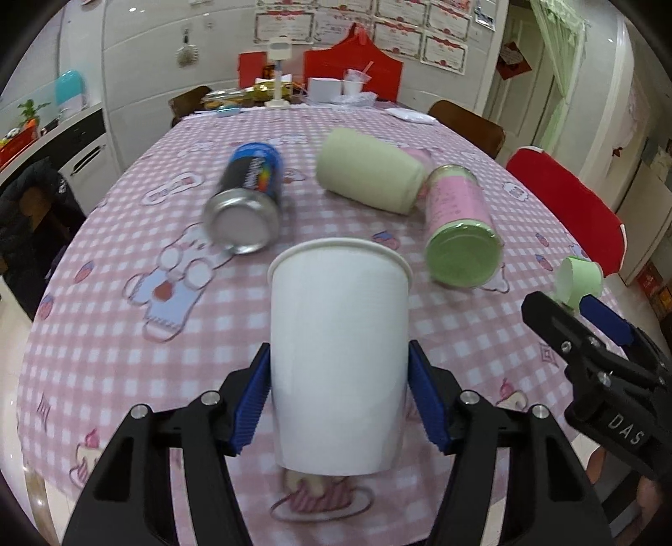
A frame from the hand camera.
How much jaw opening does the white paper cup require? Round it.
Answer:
Around 0.06 m, I'd say.
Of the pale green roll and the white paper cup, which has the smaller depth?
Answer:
The white paper cup, it seems.
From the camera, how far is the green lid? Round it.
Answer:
Roughly 0.18 m.
